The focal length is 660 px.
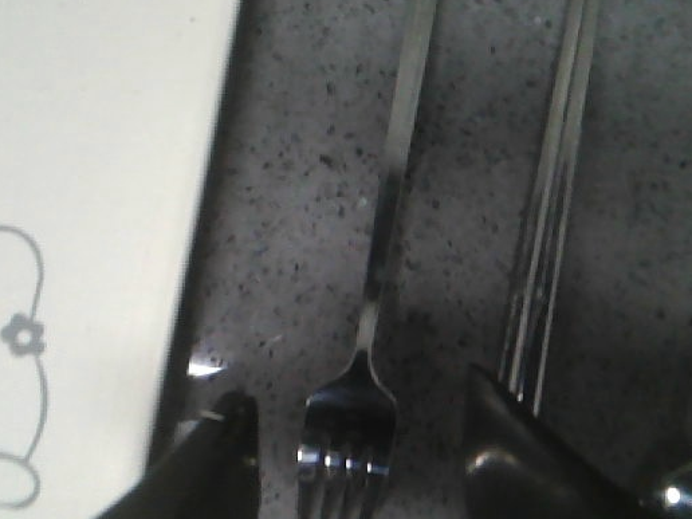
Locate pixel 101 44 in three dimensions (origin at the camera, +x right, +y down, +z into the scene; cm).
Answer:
(-6.7, -5.8, 18.2)

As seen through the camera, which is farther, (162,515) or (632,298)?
(632,298)

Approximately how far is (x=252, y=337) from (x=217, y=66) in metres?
0.074

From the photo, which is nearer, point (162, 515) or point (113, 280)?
point (162, 515)

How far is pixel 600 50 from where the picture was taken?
18.5 cm

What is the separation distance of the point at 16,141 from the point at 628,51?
170 mm

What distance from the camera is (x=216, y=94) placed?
0.178 metres

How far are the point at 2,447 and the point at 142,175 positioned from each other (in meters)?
0.082

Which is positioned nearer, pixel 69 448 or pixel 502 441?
pixel 502 441

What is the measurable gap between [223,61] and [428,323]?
0.297 ft

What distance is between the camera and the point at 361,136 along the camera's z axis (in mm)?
184

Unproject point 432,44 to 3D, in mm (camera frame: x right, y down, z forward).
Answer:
(24, -60, 185)

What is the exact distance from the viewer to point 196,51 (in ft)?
0.595

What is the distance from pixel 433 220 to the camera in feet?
0.601

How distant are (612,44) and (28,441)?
0.193 m

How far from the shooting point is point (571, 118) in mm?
184

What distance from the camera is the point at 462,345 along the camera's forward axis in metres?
0.182

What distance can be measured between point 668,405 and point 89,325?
0.159m

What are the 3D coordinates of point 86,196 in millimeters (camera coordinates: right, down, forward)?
(-70, -17, 180)

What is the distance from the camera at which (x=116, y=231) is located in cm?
18.0

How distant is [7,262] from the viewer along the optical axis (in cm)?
18.0
